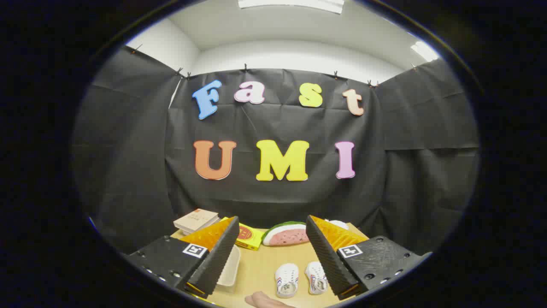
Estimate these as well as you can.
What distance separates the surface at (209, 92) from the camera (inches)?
35.7 inches.
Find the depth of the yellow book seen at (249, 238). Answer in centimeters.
56.8 centimeters.
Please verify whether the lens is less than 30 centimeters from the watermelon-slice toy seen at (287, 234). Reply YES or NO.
NO.
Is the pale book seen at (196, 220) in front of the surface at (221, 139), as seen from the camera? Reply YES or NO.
YES.
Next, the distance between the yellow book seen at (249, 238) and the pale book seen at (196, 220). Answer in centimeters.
30.4 centimeters.
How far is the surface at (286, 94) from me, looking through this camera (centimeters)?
91.7 centimeters.
